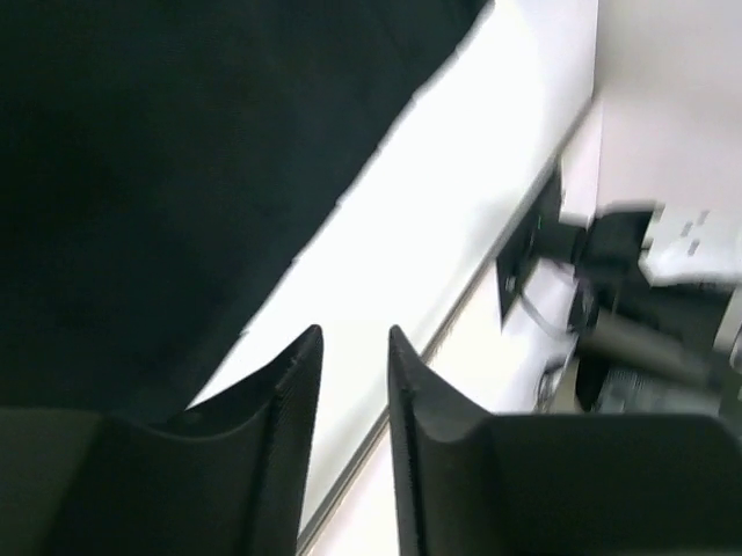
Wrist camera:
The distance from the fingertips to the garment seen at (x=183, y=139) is 0.106 m.
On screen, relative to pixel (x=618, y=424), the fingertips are higher.
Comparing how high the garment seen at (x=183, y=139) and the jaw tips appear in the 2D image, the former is higher.
